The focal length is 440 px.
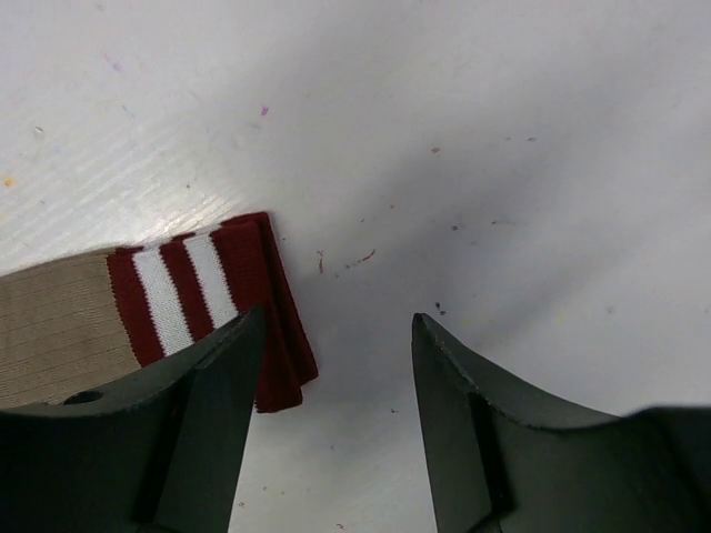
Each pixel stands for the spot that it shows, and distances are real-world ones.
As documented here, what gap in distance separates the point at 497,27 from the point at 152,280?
0.165m

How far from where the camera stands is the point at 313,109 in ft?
0.542

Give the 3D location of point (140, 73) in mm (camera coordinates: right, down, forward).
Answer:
(-79, -72, 159)

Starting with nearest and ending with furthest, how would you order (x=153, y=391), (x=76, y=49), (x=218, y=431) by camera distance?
(x=153, y=391), (x=218, y=431), (x=76, y=49)

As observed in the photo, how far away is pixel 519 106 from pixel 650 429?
0.531 ft

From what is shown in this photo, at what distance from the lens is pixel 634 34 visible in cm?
17.1

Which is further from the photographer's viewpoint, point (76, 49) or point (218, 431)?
point (76, 49)

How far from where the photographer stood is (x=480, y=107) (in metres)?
0.170

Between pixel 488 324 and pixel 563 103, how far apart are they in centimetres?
9.4

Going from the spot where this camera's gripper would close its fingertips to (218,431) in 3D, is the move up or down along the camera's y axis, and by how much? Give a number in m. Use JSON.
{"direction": "down", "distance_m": 0.021}

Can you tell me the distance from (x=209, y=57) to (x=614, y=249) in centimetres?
17.9

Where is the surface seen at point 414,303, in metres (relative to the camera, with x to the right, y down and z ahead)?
(0.025, 0.014, 0.177)

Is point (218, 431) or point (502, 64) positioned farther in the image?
point (502, 64)

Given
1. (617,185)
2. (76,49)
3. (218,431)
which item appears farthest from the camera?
(617,185)

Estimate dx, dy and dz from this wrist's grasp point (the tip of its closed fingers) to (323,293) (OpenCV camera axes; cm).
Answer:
(-0.6, -0.8, 2.5)

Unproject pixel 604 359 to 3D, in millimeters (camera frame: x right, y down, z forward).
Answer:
(109, 39, 187)

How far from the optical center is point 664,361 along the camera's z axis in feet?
0.623

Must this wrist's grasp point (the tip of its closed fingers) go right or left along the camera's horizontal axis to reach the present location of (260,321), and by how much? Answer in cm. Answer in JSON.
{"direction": "left", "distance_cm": 2.6}

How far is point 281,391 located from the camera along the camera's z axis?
0.173 meters

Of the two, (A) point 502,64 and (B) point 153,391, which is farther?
(A) point 502,64

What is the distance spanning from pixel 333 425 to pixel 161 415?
0.117 m

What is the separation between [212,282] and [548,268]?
0.445 ft

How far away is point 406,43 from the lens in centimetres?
16.5

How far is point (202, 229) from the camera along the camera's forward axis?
0.167 m

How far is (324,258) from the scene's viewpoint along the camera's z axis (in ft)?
0.565

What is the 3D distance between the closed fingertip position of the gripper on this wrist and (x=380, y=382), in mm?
46

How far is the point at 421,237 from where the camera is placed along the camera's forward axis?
174 mm
